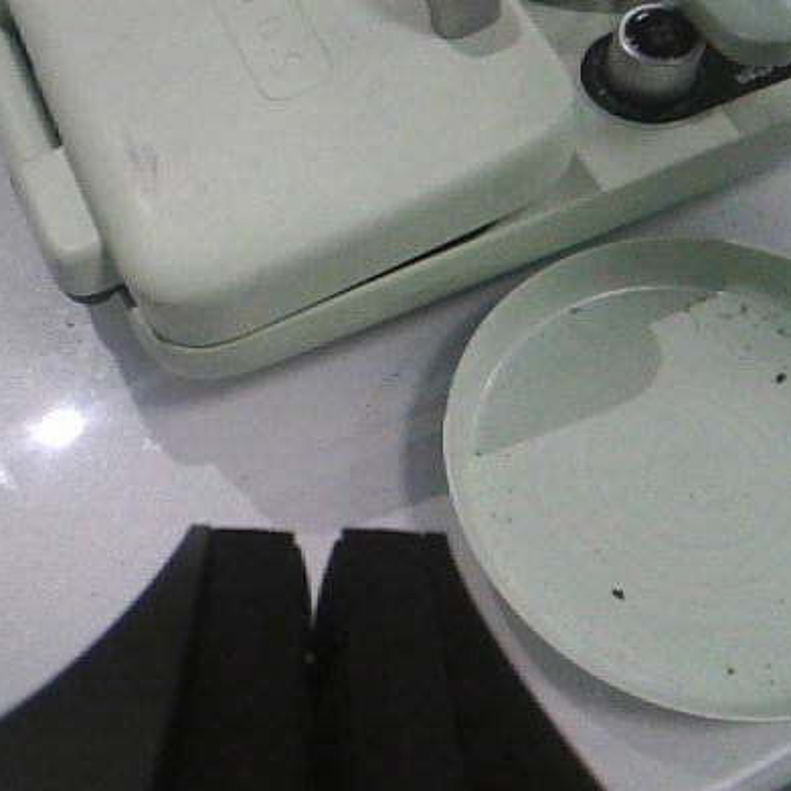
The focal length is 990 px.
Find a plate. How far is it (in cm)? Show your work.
Position in the image: (707, 452)
Opposite edges: (705, 241), (705, 715)
Apparent size = 715 - 241 = 474 px
True size ~ 18.2 cm
Distance from the camera = focal length * true size / apparent size = 990 * 18.2 / 474 = 38.0 cm
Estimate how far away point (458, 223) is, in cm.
34.0
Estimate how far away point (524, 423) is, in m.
0.382
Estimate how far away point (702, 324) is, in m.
0.398
